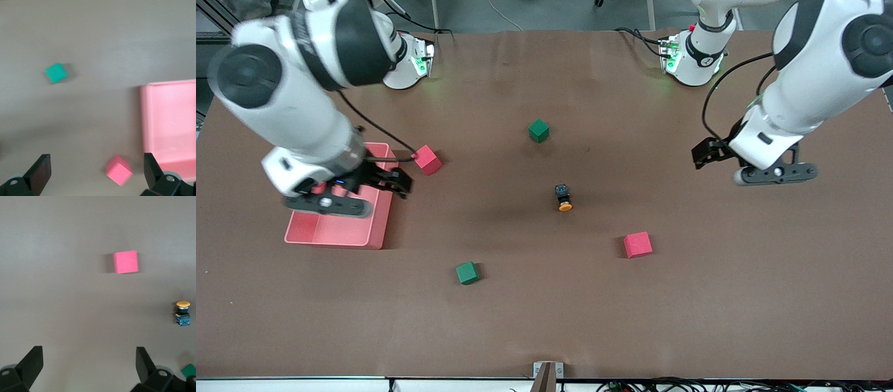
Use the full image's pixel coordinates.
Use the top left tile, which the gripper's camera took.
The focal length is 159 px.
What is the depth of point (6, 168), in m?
0.559
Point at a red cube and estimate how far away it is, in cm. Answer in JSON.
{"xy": [119, 170], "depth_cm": 52.4}
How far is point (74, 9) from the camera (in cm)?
50.9
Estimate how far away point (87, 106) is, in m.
0.552
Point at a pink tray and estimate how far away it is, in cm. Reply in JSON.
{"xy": [185, 87], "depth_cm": 56.4}
